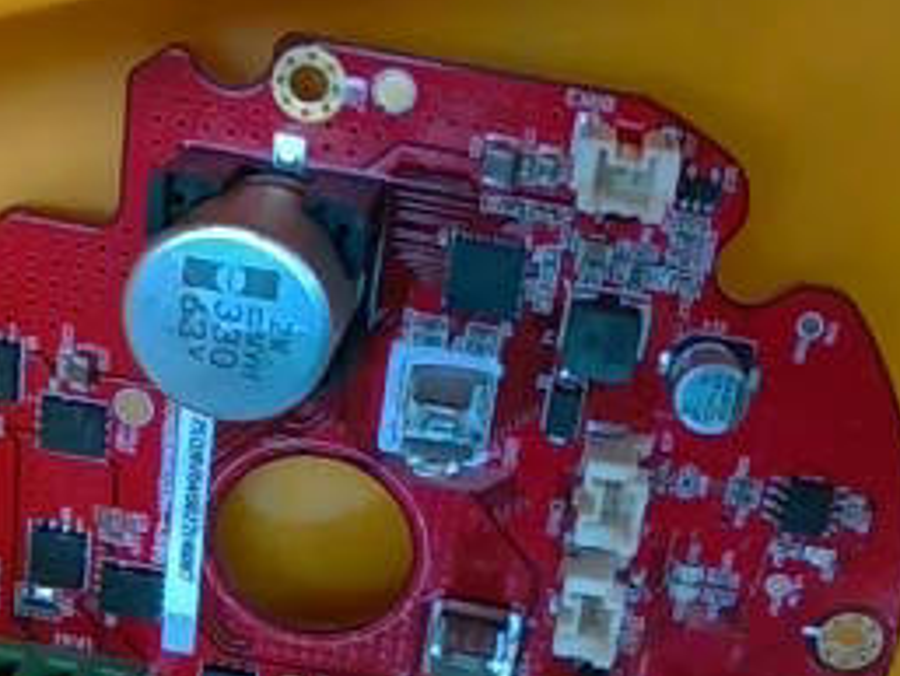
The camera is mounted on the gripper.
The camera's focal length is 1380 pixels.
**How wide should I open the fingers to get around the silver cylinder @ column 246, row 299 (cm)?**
1.7

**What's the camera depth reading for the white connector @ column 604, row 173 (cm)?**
10.6

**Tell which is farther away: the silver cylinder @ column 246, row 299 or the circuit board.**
circuit board

